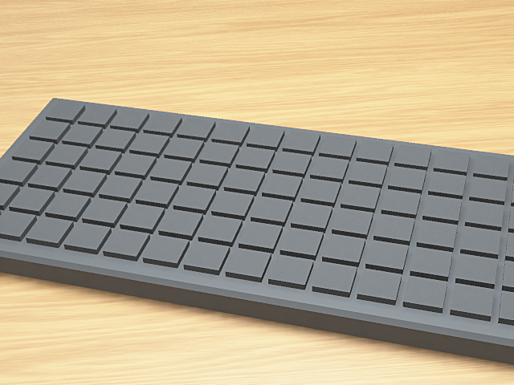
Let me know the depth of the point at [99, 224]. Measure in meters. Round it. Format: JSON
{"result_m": 0.42}
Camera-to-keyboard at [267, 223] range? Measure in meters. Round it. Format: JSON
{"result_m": 0.41}
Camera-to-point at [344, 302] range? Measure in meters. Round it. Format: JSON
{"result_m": 0.37}
